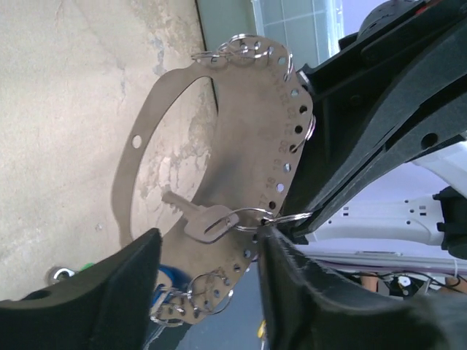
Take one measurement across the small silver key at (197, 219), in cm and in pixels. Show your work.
Physical size ~ 1.8 cm
Edges: (193, 237), (201, 206)
Size in the image = sqrt((201 - 193)**2 + (237 - 206)**2) = 32 px
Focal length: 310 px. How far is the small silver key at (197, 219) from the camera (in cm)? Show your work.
Distance from the camera = focal length * physical size / size in the image = 310 * 1.8 / 32 = 17.4 cm
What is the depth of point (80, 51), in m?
0.314
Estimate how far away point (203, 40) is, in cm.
54.2
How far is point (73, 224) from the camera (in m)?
0.300
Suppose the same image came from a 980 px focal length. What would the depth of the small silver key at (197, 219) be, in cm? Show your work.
Distance from the camera = focal length * physical size / size in the image = 980 * 1.8 / 32 = 55.1 cm
